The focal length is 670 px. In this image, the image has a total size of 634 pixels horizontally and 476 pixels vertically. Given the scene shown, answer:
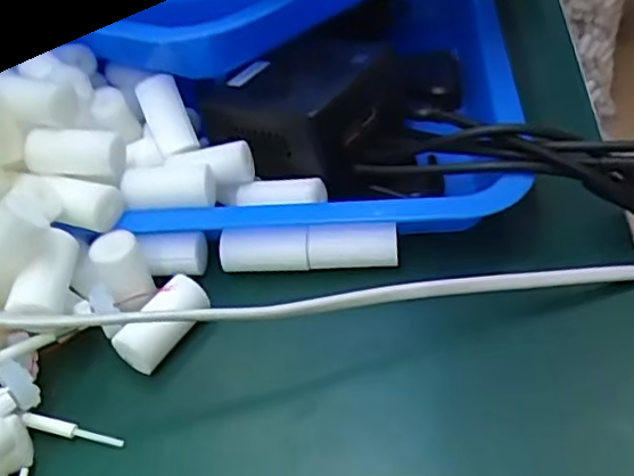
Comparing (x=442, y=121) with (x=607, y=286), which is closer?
(x=607, y=286)

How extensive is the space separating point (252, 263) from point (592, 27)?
164.3cm

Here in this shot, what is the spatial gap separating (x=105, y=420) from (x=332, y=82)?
0.587ft

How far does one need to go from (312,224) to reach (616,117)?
1764 mm

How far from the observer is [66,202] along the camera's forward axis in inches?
11.27

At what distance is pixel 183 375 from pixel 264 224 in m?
0.071

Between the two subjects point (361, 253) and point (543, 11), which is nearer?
point (361, 253)

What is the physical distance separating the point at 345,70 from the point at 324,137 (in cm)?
3.8

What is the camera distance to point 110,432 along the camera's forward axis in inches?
10.15

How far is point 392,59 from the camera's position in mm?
356

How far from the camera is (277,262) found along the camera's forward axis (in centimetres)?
30.3

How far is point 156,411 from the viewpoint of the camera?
0.263 metres

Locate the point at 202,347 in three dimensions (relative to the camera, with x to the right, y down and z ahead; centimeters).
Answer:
(-4.7, 4.5, 27.7)

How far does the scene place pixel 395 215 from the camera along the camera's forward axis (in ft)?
0.921

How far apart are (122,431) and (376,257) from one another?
0.126 metres

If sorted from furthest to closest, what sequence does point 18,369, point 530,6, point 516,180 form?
point 530,6 > point 516,180 > point 18,369

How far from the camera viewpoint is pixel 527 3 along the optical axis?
629 millimetres

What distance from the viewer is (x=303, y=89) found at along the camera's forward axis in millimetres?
315

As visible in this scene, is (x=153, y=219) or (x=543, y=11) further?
(x=543, y=11)

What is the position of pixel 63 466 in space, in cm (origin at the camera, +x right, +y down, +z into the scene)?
(-9.5, 8.6, 25.2)

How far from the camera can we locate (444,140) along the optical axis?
0.309m

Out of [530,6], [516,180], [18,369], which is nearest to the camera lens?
[18,369]

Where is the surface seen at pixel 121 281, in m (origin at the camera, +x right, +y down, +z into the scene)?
(-0.081, 0.018, 0.278)
